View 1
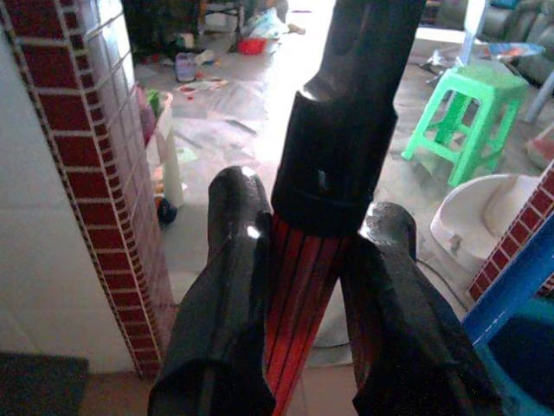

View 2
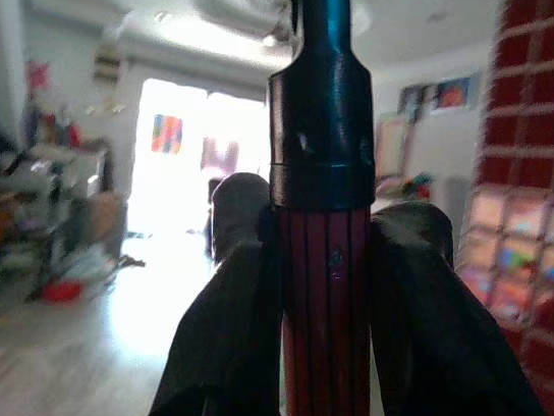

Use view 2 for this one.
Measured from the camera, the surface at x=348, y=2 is 0.079 m away.
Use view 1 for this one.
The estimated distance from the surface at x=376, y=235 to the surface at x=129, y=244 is 0.513 m.
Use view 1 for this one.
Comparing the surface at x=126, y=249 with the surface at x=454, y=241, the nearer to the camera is the surface at x=126, y=249.
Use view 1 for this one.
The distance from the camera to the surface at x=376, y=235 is 0.081 m.
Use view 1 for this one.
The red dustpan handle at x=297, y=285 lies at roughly 0.087 m from the camera.
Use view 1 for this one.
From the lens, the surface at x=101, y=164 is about 0.435 m away.
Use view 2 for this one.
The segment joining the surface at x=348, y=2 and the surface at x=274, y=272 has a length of 0.054 m.
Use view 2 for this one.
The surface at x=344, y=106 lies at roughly 0.079 m from the camera.
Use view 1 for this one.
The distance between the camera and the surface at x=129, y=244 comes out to 0.527 m.
